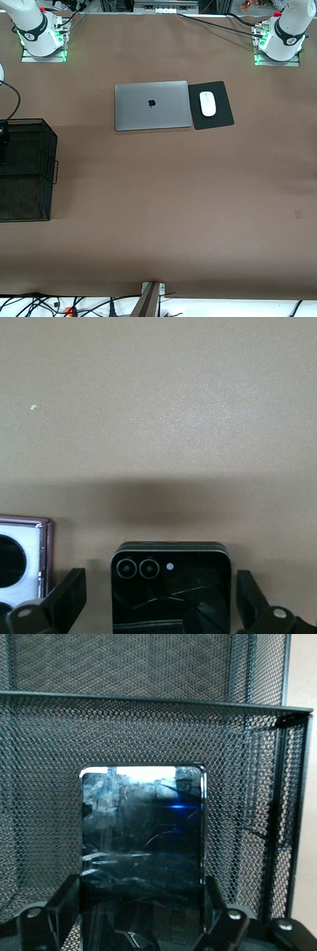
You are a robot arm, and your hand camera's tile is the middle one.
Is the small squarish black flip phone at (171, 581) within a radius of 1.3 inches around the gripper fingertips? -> yes
